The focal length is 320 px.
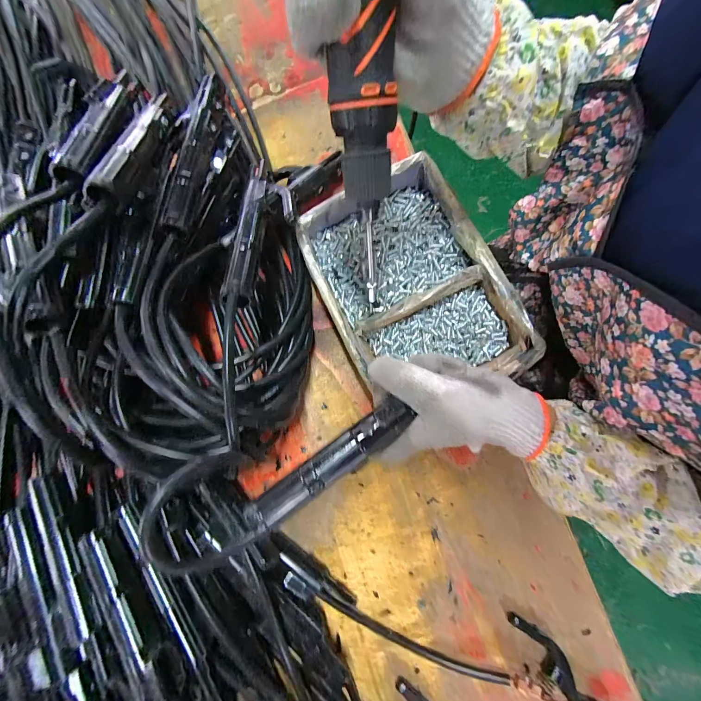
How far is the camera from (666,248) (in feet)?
0.57

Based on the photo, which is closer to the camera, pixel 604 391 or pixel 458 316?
pixel 604 391

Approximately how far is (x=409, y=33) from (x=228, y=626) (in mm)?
474

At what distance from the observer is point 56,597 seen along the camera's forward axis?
275 mm

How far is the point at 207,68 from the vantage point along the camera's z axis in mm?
443

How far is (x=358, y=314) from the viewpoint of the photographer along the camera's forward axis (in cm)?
36.6

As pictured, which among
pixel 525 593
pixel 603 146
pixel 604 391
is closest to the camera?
pixel 604 391

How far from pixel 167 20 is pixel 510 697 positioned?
927 millimetres

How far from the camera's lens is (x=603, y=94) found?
0.23m

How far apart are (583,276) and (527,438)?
128 mm

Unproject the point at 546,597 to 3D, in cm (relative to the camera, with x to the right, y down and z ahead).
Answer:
(19.9, 25.0, 32.2)

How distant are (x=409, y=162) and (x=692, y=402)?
0.31m

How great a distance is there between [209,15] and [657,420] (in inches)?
28.40

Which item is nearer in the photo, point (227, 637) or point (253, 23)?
point (227, 637)

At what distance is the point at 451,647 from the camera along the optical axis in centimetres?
32.6

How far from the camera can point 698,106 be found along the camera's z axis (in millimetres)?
171

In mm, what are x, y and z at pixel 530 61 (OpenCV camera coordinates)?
(111, -178, 196)

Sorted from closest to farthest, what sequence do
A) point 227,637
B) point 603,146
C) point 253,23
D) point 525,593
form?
point 603,146
point 227,637
point 525,593
point 253,23

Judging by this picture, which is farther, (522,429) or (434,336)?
(434,336)

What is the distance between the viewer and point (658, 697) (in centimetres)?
87.4

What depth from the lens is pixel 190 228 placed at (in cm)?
32.0

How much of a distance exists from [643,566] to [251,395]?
0.36 meters

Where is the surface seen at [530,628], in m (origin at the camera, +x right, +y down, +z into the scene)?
(0.179, 0.277, 0.316)
